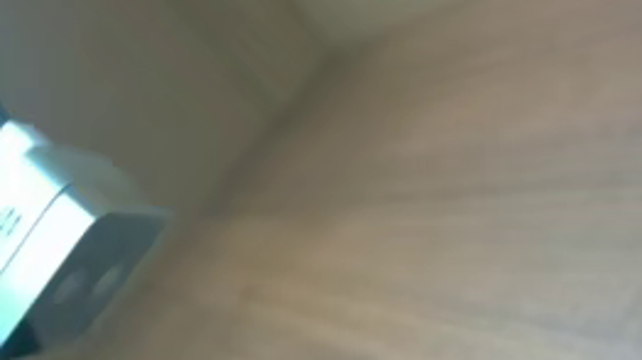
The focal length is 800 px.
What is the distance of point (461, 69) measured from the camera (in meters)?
0.705

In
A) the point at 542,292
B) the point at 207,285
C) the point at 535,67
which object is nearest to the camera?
the point at 542,292

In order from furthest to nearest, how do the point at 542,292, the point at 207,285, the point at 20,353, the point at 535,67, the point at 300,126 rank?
the point at 300,126 > the point at 207,285 > the point at 535,67 > the point at 542,292 > the point at 20,353

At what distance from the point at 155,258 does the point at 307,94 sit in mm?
267

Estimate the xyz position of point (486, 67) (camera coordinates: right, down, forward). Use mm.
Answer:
(130, -89, 673)

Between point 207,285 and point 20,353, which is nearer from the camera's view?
point 20,353

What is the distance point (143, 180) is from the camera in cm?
90.0

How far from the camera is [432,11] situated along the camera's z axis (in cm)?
86.3

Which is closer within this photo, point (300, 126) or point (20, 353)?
point (20, 353)

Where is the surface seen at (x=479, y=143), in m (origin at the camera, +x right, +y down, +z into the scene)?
(0.111, -0.025, 0.592)

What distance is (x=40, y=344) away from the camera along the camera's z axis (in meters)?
0.167

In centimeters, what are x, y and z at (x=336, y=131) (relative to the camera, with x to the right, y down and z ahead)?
(1.3, -4.7, 80.8)

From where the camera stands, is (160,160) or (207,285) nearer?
(207,285)

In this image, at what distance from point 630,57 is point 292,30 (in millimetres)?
520

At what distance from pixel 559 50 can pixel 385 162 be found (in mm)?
158

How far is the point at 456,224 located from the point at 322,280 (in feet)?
0.406

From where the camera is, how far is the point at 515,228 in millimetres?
486

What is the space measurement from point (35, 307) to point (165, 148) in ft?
2.530

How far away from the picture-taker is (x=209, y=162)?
3.077 ft

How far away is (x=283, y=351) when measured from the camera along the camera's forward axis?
1.868ft

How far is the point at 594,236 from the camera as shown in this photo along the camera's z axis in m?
0.434

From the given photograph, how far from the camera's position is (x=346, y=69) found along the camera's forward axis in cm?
93.1

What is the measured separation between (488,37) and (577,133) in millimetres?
219
